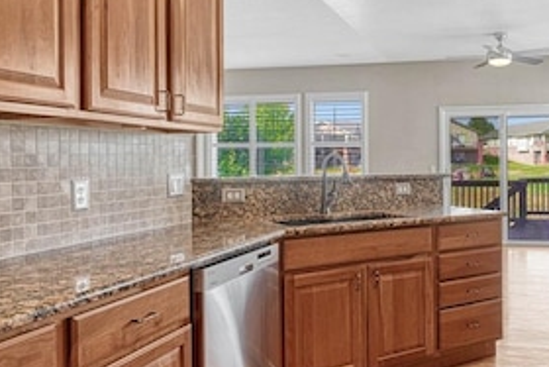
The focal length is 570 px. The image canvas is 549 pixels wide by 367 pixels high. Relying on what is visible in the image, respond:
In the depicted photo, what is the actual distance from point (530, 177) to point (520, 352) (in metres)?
4.67

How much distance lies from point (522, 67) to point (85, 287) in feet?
23.2

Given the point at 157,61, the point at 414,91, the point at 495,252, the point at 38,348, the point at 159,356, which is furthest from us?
the point at 414,91

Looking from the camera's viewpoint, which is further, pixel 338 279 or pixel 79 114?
pixel 338 279

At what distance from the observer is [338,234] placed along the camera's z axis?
8.99 ft

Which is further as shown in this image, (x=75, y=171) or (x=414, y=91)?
(x=414, y=91)

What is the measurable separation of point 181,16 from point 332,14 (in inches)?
132

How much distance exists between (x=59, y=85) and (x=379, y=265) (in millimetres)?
1684

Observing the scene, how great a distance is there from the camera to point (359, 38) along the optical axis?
21.3 ft

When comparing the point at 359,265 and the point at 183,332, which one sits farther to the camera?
the point at 359,265

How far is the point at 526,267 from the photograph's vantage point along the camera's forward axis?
5746 millimetres

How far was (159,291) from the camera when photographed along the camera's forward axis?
1.86 meters

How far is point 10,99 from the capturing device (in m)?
1.73

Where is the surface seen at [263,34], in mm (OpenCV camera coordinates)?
(-75, -1687, 6538)

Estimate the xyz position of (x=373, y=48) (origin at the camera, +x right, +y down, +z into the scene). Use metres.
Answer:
(1.27, -1.72, 7.03)

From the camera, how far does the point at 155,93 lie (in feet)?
7.63

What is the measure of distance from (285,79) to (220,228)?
5986mm

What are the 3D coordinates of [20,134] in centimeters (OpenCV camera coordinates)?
(-86, -18, 224)

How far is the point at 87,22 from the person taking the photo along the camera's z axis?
6.55 ft

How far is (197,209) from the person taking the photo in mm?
3397

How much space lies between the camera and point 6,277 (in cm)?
183

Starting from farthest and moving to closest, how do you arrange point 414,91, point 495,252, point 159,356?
1. point 414,91
2. point 495,252
3. point 159,356

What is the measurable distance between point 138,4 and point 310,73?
21.2ft
